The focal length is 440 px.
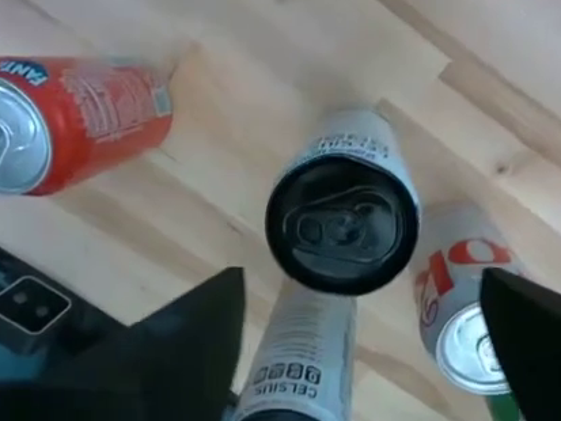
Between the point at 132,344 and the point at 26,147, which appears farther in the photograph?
the point at 26,147

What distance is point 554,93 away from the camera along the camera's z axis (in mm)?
262

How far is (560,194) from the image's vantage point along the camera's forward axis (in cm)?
28.2

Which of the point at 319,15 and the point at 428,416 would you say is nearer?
the point at 319,15

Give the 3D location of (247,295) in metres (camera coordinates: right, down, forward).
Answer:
(-0.025, 0.067, 0.356)

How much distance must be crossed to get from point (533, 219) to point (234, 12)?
0.245 meters

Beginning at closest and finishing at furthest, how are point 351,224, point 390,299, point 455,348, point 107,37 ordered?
point 351,224 → point 455,348 → point 107,37 → point 390,299

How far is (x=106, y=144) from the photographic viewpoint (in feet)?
0.775

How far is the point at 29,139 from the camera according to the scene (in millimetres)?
206

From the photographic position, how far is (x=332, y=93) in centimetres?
29.1

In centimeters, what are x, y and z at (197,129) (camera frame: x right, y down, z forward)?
(-5.6, -5.6, 31.8)

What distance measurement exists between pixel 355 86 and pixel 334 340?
0.161m

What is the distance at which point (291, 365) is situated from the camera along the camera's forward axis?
214 mm

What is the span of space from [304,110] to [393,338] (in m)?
0.191

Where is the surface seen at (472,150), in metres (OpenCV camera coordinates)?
(0.129, -0.041, 0.285)

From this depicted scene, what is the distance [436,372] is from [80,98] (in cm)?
31.6

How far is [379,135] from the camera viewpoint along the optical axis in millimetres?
191

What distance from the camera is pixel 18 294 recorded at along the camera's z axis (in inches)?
13.98

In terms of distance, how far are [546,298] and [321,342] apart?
16.6cm

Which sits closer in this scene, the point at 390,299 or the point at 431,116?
the point at 431,116

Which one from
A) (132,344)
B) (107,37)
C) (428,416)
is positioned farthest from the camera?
(428,416)

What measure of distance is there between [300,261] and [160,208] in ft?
0.675

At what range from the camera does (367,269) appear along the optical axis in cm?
15.8
